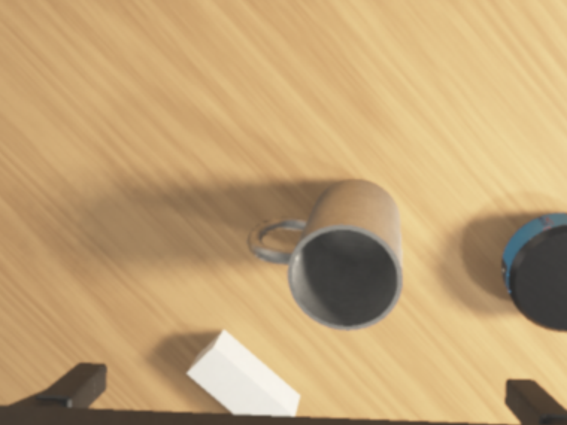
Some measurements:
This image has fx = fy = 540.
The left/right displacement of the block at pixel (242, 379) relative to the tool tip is 2.3 inches left.
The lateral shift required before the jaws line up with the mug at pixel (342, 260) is 1.0 inches right.
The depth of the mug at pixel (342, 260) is 17.1 inches.
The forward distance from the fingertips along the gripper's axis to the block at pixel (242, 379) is 12.1 inches.
